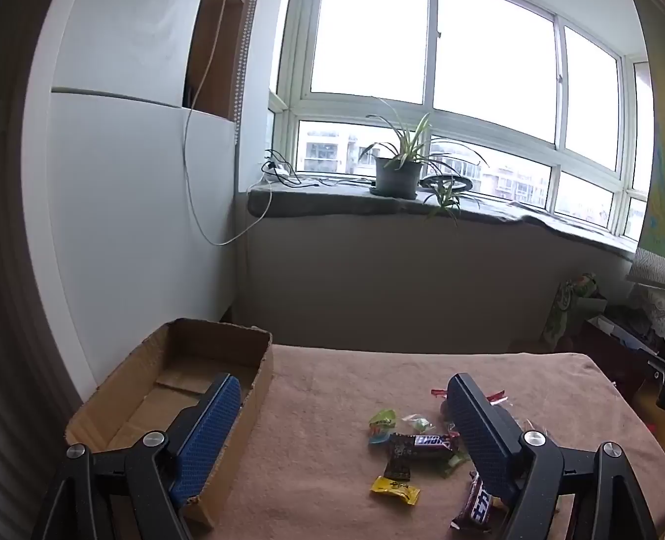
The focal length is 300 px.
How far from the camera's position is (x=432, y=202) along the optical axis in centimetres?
83.0

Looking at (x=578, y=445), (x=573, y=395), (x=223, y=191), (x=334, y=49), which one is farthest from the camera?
(x=334, y=49)

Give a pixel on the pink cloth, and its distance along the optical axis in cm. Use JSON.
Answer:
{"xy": [329, 459], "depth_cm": 27.6}

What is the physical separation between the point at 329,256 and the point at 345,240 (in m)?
0.064

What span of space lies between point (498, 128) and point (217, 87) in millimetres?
1469

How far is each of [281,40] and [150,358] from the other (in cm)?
155.9

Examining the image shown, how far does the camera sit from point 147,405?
0.308 metres

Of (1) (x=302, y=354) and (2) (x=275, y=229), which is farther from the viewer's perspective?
(2) (x=275, y=229)

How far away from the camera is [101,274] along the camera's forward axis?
308 millimetres

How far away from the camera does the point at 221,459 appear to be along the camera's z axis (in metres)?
0.202

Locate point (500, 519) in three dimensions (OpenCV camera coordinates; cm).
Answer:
(16.6, 24.4, 18.8)

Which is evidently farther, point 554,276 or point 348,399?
point 554,276

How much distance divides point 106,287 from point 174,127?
11.86 inches

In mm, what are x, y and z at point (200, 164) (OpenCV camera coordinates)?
(-281, -228, 578)

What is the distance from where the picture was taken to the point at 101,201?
0.295 m

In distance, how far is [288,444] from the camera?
0.961 feet

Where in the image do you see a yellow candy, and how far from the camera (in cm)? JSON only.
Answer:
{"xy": [395, 489], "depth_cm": 23.2}

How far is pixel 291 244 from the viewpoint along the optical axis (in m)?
0.860

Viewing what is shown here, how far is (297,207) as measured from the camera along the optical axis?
2.712ft
